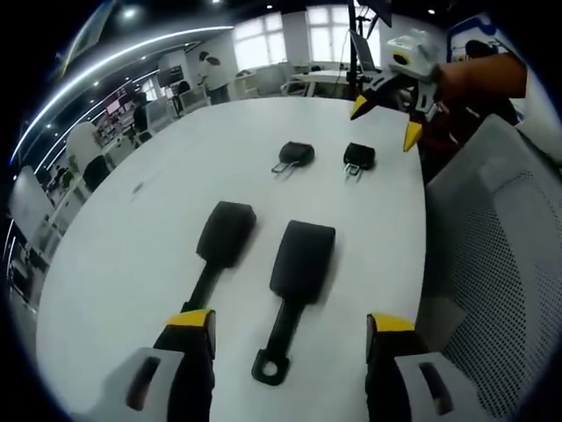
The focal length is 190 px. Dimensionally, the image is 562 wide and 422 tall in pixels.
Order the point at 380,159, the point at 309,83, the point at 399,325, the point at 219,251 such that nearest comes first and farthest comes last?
1. the point at 399,325
2. the point at 219,251
3. the point at 380,159
4. the point at 309,83

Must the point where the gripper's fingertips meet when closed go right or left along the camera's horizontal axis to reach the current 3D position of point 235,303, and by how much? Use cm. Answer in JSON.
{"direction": "left", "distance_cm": 5.8}

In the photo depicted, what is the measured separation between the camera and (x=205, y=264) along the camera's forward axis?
0.20 meters

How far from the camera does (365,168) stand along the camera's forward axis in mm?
279

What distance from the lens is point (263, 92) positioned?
2.49 meters

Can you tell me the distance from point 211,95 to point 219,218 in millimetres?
3422

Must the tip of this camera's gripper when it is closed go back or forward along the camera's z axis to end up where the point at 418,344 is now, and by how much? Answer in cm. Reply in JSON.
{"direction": "back", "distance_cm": 5.6}

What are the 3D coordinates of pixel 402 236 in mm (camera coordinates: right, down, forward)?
(139, 14, 198)

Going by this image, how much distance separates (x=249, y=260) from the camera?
201mm

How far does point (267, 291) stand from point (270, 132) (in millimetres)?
376

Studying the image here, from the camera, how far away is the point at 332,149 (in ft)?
1.08

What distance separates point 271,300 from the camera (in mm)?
171

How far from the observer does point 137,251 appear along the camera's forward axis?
224 mm

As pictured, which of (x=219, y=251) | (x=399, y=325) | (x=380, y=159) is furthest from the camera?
(x=380, y=159)

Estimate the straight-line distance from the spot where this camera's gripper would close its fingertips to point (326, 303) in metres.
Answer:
0.06

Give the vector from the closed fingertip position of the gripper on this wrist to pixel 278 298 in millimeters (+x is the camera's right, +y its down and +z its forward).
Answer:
(-14, 14, 56)

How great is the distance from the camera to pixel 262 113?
20.89 inches

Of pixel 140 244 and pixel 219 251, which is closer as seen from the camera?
pixel 219 251

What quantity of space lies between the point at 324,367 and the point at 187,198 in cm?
31.7

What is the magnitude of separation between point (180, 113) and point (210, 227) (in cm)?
288.2

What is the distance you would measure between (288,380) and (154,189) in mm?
429

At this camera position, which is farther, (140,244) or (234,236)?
(140,244)

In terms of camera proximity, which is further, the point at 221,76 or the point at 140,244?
the point at 221,76

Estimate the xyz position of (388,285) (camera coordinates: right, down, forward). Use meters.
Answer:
(0.102, 0.063, 0.164)

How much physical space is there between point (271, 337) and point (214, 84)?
3.72 metres

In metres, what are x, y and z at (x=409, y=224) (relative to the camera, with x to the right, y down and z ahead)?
(0.157, 0.000, 0.206)

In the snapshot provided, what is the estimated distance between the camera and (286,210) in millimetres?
243
